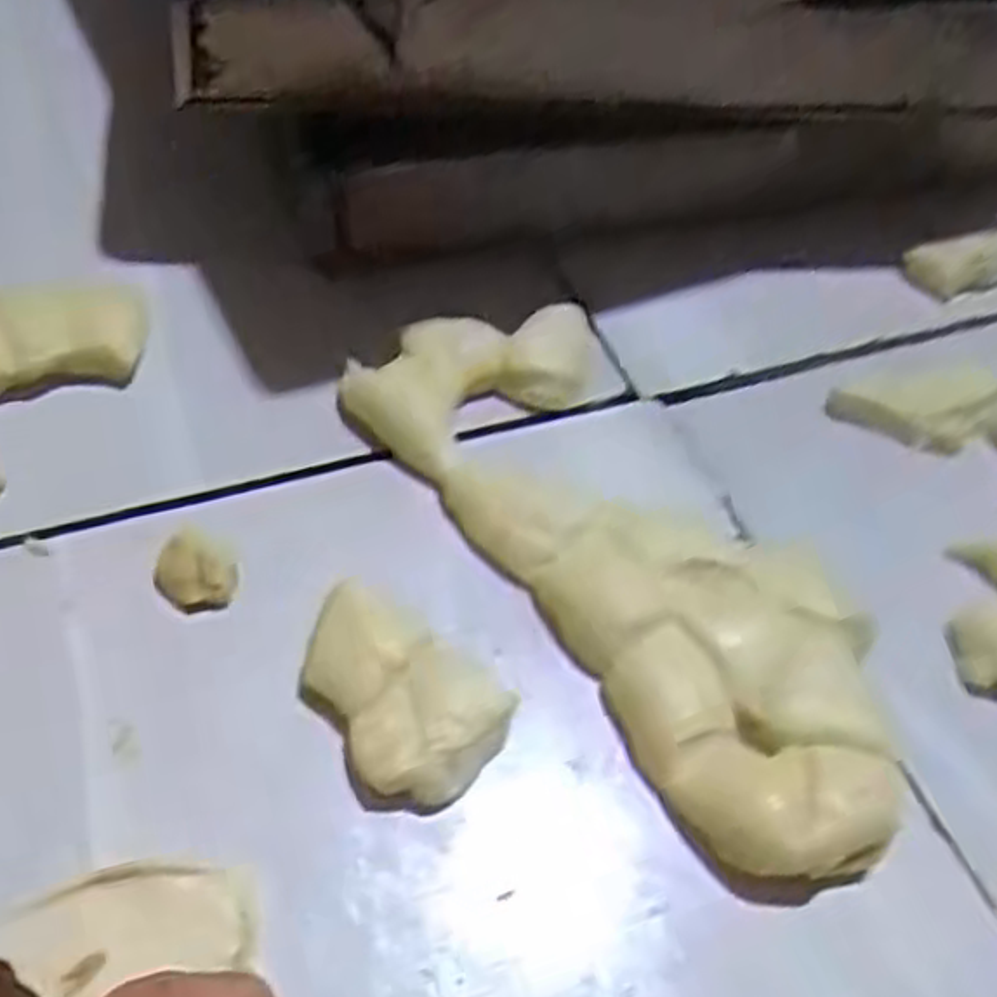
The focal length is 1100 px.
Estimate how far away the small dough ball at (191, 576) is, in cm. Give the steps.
Edges: (153, 572), (239, 572)
True size: about 3.4 cm
Apparent size = 239 - 153 = 86 px
Distance from the camera = focal length * true size / apparent size = 1100 * 3.4 / 86 = 43.5 cm
